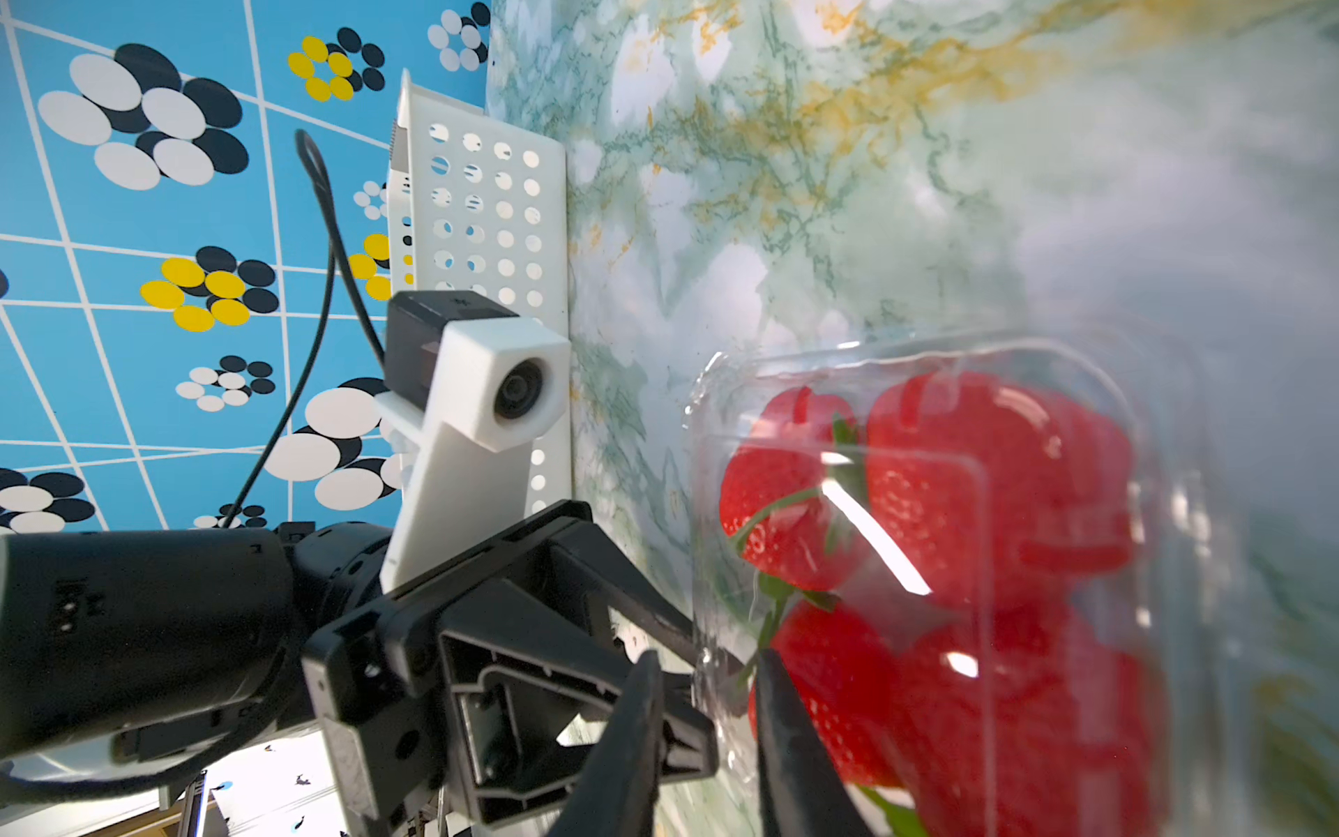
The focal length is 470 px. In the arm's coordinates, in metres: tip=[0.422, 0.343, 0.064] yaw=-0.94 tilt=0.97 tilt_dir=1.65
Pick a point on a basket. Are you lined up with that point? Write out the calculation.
Basket: pixel (493, 202)
Spot straight below the gripper: (851, 605)
Offset right in the image ≈ -0.201 m
Offset up in the image ≈ 0.154 m
Image right, in the arm's axes = (cos(yaw), sin(yaw)) = (cos(-0.94), sin(-0.94)) = (0.590, -0.808)
Image up, in the arm's axes = (-sin(yaw), cos(yaw)) = (0.808, 0.590)
Move = offset right × image right + offset up × image up = -0.201 × (0.590, -0.808) + 0.154 × (0.808, 0.590) = (0.006, 0.253) m
New position = tip + move = (0.422, 0.343) + (0.006, 0.253) = (0.428, 0.596) m
Length of the move = √(0.006² + 0.253²) = 0.253 m
Lined up (within 0.02 m)? 0.253 ≥ 0.02, so no
